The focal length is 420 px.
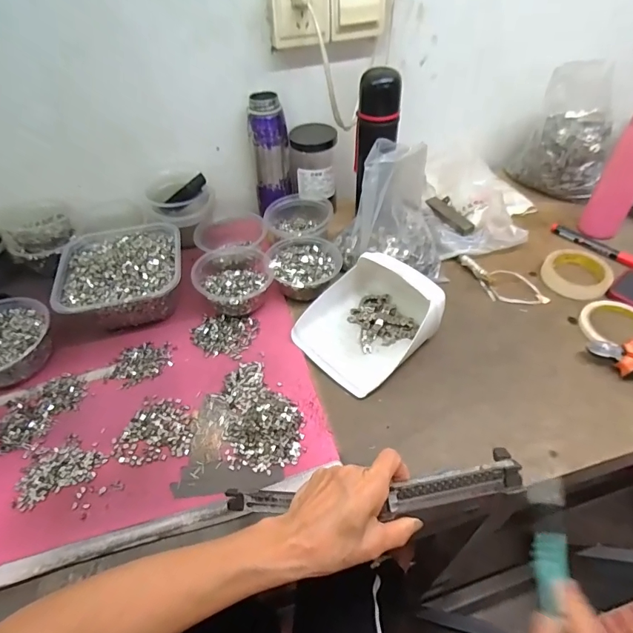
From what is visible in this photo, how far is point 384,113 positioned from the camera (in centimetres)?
63.1

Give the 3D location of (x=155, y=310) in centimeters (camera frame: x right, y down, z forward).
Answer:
(-22.9, -0.8, 59.1)

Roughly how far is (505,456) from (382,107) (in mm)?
507

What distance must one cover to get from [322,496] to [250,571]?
0.253 ft

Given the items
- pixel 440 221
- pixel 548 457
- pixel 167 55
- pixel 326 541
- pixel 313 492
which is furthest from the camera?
pixel 440 221

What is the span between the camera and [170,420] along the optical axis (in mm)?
507

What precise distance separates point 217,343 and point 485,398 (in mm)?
364

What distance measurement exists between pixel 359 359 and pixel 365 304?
92 mm

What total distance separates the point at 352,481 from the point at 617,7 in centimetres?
96.7

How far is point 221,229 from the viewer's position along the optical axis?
721mm

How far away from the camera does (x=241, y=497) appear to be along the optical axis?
0.405m

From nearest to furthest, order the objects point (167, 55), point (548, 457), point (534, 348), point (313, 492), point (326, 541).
point (326, 541)
point (313, 492)
point (548, 457)
point (534, 348)
point (167, 55)

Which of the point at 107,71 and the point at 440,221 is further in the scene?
the point at 440,221

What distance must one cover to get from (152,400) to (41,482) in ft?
0.459

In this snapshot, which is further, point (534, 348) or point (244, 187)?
point (244, 187)

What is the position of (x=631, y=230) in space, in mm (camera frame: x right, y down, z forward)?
(564, -154, 744)

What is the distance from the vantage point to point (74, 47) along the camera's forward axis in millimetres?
582

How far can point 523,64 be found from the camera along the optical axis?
31.63 inches

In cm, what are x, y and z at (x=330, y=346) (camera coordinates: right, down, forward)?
(2.0, 4.2, 58.1)

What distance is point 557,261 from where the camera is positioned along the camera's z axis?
668mm

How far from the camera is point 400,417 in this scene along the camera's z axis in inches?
20.38

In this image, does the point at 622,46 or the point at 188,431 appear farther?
the point at 622,46

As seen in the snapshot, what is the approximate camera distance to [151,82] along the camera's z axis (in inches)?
25.75
